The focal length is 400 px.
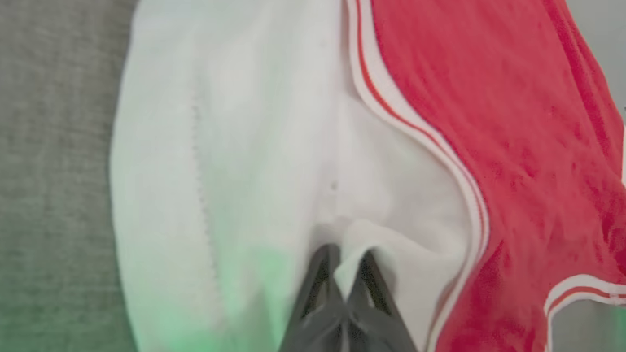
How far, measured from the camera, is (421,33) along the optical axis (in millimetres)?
167

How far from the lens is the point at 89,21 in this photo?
9.7cm

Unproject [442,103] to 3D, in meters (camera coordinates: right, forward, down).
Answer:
(0.053, 0.163, -0.030)

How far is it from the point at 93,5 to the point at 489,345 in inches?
6.66

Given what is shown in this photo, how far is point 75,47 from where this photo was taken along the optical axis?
94 mm

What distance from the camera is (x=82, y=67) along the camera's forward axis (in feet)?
0.309

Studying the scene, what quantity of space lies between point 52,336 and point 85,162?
0.119 ft

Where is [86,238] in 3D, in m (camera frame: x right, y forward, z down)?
(-0.048, 0.089, 0.014)

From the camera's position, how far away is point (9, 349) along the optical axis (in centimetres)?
7.8

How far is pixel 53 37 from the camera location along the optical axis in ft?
0.302

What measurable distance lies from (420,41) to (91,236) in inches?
5.39

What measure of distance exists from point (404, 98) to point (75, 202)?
4.33 inches

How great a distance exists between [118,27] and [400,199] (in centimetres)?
9.5

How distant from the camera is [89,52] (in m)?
0.096

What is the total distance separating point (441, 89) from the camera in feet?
0.542

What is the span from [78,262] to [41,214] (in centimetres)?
1.2

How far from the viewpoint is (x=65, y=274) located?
8.5cm

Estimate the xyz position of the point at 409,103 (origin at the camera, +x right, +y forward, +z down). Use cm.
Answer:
(3.6, 15.1, -2.7)
